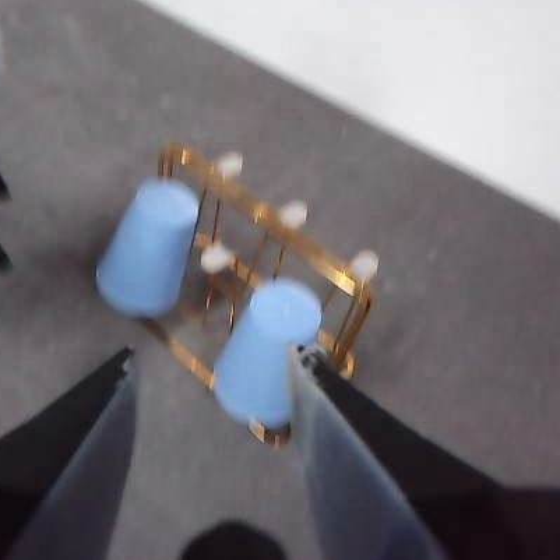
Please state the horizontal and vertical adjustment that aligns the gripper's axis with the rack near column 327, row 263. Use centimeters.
7.9cm to the right; 12.0cm down
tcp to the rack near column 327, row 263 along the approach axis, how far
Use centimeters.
34.2cm
